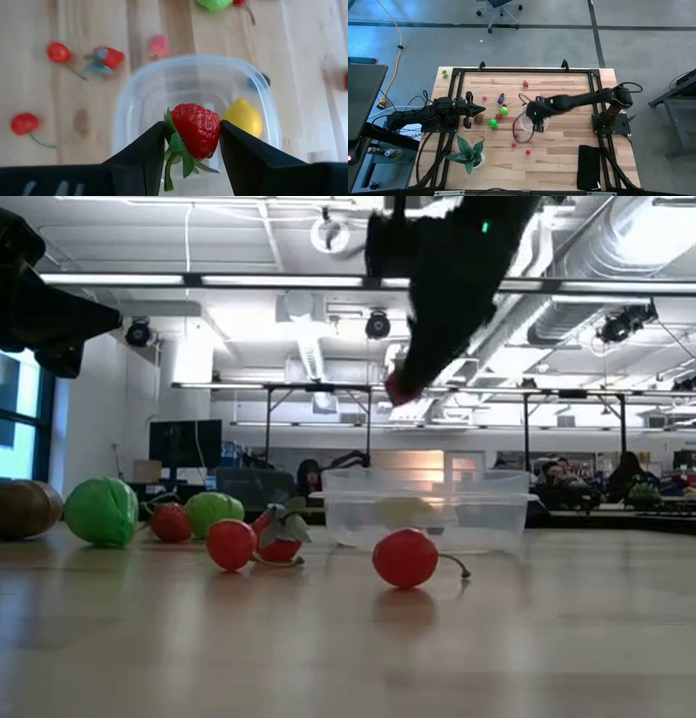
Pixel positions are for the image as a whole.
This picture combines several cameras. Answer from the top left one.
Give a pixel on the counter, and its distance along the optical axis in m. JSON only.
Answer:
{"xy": [32, 87], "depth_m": 0.227}

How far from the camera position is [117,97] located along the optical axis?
22.7cm

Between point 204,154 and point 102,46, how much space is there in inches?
8.28

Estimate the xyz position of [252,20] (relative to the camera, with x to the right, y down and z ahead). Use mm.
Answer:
(113, -116, 259)

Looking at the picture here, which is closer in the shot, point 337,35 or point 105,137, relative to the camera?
point 105,137

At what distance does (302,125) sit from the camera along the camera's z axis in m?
0.25

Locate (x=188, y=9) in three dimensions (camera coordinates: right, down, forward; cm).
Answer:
(1.8, -13.0, 25.4)

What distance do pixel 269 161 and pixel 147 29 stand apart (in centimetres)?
22.9

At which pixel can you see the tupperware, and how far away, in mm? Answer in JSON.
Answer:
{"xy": [135, 93], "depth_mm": 225}

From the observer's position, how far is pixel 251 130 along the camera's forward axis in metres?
0.18

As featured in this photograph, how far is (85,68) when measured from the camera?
23.3cm

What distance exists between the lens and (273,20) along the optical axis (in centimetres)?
26.2

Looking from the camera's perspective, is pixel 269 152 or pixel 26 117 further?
pixel 26 117

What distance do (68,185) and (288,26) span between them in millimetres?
322

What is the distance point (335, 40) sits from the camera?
0.871 ft

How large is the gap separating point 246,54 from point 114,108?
0.20 metres

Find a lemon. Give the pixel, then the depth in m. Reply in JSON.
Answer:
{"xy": [243, 117], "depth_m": 0.187}

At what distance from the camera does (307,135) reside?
24.4 centimetres

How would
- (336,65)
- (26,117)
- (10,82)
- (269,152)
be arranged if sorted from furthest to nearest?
(336,65), (10,82), (26,117), (269,152)

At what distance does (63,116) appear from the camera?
0.23 meters
